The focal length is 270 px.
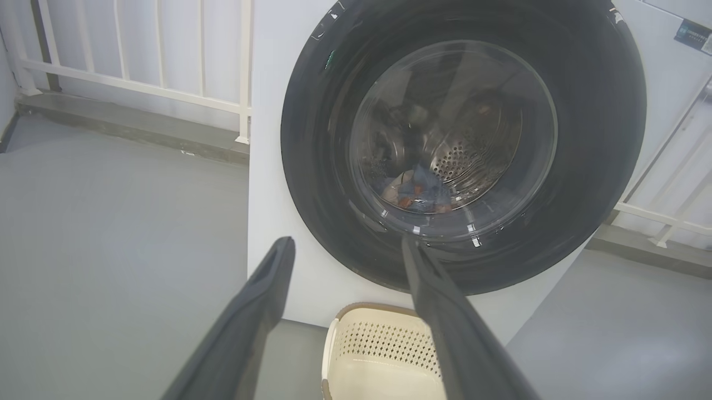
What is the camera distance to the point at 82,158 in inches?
39.29

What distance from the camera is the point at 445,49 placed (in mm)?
331

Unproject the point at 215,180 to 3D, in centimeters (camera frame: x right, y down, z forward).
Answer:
(-54.0, -5.6, 103.4)

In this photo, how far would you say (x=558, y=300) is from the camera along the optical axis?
85.6 cm

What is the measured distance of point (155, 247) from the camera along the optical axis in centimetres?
71.3

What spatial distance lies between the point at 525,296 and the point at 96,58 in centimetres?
165.4

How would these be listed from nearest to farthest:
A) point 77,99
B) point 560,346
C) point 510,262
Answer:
point 510,262 < point 560,346 < point 77,99

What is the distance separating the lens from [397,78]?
0.36 metres

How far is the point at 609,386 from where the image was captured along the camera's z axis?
0.61 meters

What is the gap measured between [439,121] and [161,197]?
3.038 feet

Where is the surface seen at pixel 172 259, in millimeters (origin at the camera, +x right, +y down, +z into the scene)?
(-476, 168, 689)

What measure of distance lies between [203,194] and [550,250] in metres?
1.01

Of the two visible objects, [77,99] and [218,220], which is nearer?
[218,220]

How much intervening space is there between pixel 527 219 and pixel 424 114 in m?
0.22

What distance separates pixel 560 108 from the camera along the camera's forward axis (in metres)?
0.33

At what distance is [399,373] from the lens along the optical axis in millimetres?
557

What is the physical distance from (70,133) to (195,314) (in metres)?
1.19

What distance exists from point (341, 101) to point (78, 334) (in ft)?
2.17

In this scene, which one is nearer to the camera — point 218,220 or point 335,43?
point 335,43

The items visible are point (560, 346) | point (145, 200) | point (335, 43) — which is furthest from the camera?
point (145, 200)

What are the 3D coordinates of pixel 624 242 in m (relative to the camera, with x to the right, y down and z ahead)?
(1.227, 0.217, 1.186)

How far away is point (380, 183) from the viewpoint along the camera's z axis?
45.0 centimetres

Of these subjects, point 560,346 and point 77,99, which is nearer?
point 560,346
